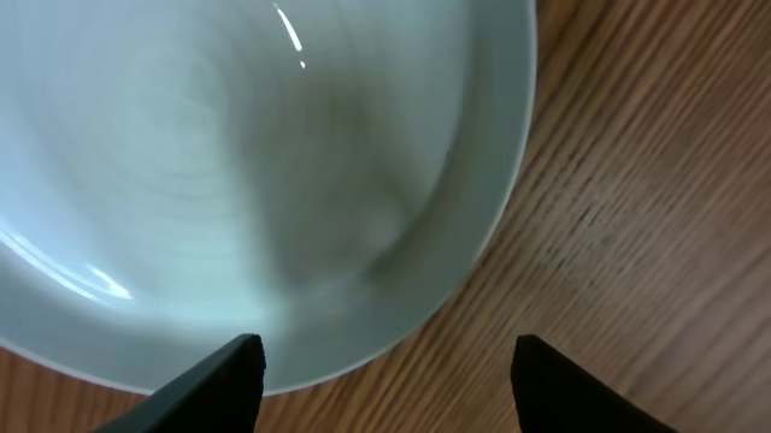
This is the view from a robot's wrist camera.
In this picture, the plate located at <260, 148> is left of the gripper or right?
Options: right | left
left

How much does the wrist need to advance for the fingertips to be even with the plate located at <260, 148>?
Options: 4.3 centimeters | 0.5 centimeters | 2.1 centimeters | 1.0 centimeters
4.3 centimeters

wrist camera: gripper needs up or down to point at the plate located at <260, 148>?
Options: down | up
up

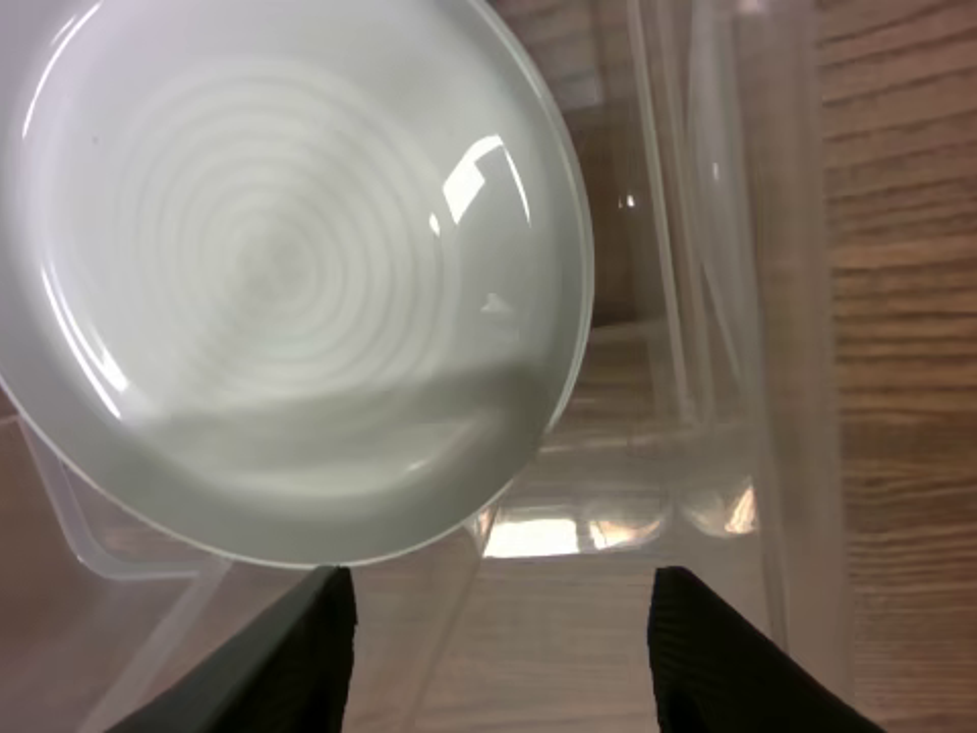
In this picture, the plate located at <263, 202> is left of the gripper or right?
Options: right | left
left

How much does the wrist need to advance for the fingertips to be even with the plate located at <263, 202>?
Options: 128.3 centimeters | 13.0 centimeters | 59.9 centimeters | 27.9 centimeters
13.0 centimeters

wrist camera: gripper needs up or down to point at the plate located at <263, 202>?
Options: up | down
up

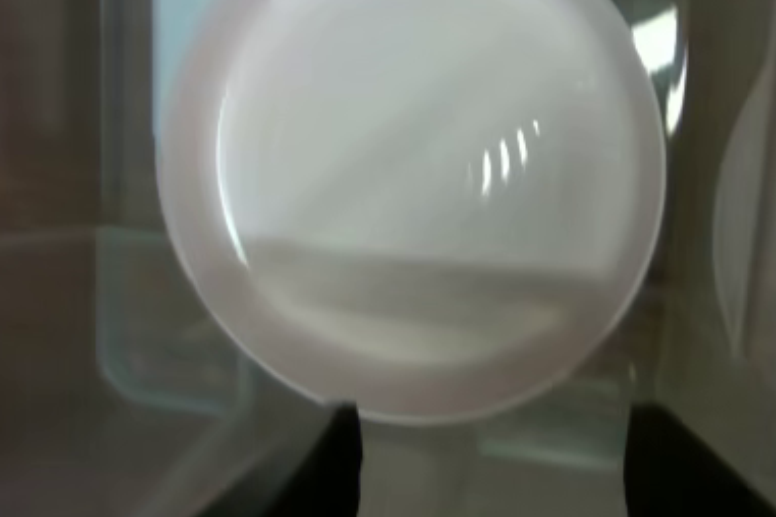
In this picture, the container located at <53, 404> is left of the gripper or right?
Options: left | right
left

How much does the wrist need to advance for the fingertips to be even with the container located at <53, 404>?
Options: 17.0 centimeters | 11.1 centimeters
17.0 centimeters

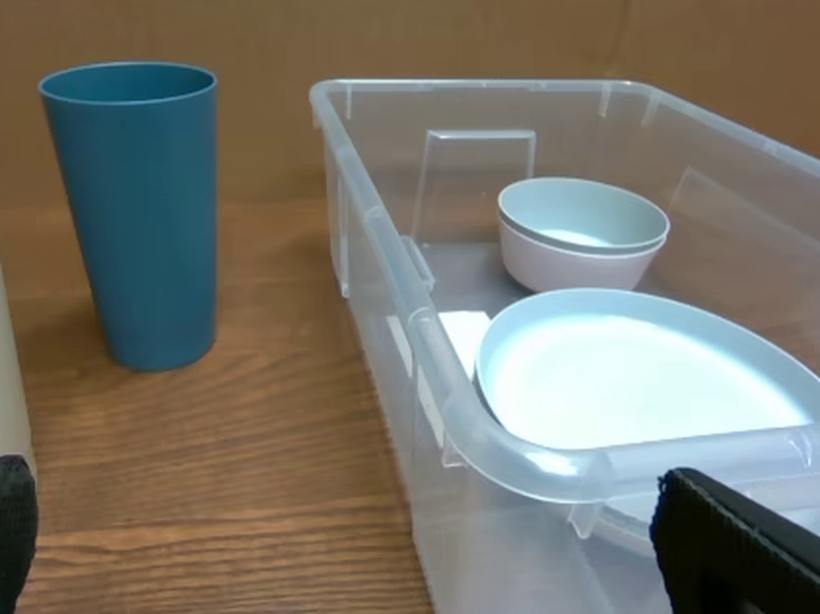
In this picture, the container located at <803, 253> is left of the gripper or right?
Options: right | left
right

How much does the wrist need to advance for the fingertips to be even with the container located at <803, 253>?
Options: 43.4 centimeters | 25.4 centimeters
25.4 centimeters

